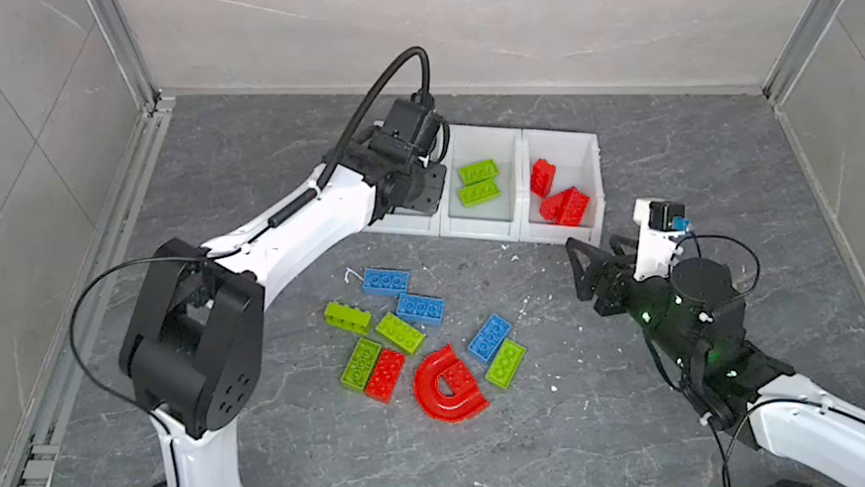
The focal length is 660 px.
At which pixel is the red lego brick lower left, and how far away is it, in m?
(385, 374), 0.875 m
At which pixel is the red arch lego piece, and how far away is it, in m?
(443, 386), 0.881 m
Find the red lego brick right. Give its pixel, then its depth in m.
(543, 172), 1.045 m
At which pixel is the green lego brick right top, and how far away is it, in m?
(478, 193), 1.078 m
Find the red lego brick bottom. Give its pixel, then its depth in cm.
(572, 204), 102.1 cm
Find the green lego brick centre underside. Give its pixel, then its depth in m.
(508, 358), 0.905 m
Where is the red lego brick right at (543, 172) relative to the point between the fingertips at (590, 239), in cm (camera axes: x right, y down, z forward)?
-2.6, -7.9, 20.1
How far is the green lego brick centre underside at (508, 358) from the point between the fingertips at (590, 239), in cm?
20.7
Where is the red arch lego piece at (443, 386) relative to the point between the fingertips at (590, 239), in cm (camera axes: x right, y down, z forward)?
-18.7, 20.1, 3.7
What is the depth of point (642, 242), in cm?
74.2
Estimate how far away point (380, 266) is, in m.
1.004
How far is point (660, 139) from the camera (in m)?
1.161
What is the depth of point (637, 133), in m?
1.177
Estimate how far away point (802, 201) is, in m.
1.084
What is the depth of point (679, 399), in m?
0.874
